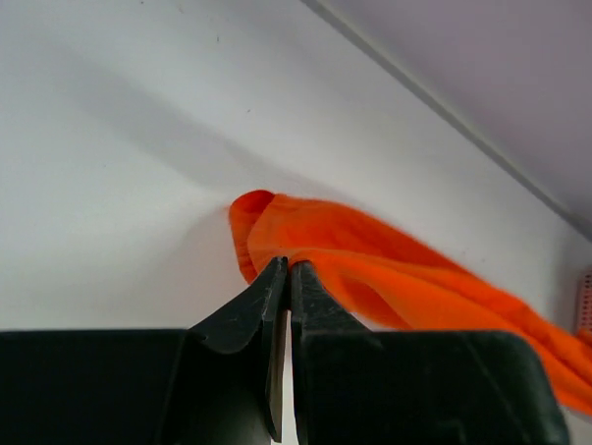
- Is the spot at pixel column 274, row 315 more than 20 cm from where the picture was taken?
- no
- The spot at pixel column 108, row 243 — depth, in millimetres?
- It's roughly 372 mm from the lens.
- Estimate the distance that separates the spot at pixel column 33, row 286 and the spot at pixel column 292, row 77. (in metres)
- Roughly 0.376 m.
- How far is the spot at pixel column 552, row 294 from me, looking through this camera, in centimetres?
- Somewhere near 67.8 cm.
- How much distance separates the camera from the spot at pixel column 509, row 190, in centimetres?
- Estimated at 67.6 cm.
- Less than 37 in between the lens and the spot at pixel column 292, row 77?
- yes
